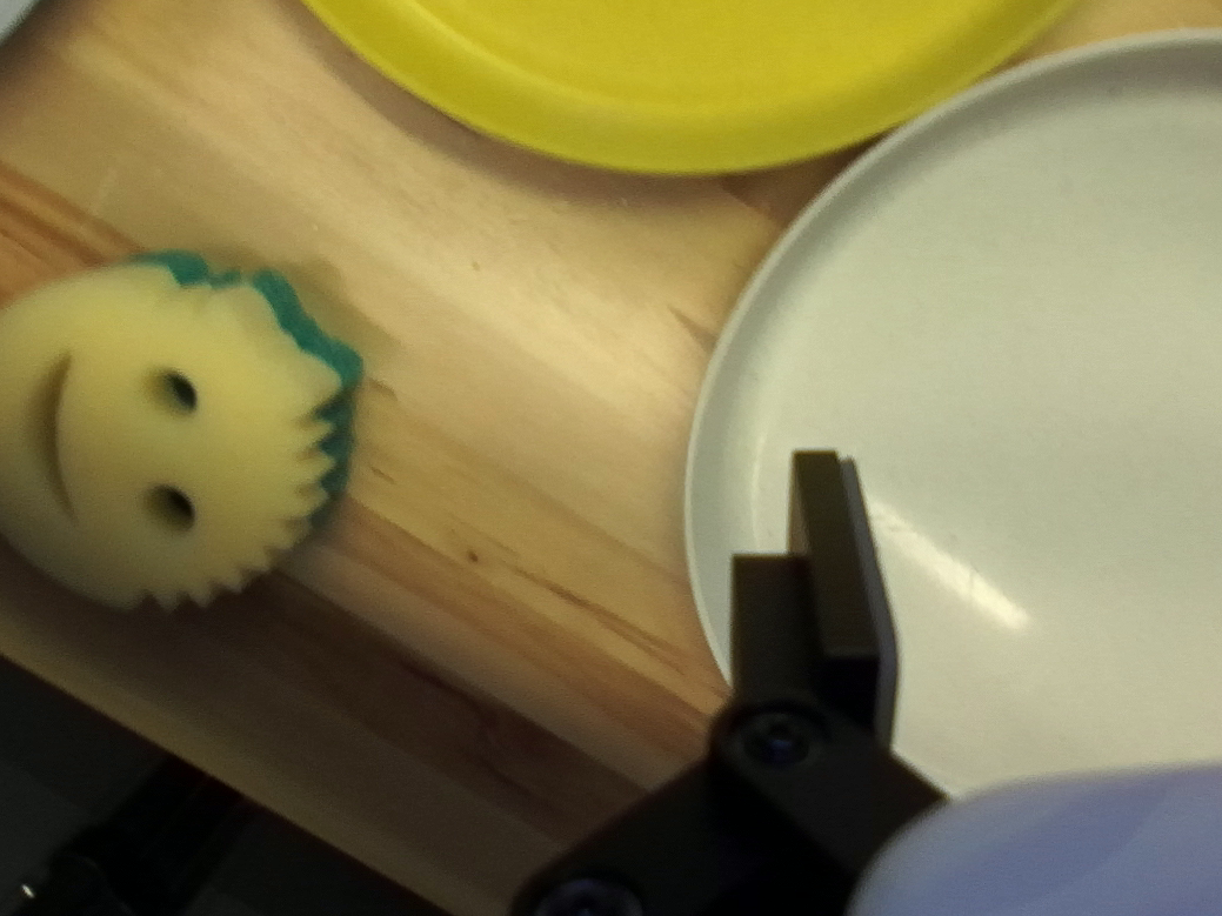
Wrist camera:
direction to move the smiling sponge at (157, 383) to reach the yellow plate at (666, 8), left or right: right
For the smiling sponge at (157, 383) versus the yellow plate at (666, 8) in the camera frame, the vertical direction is down.
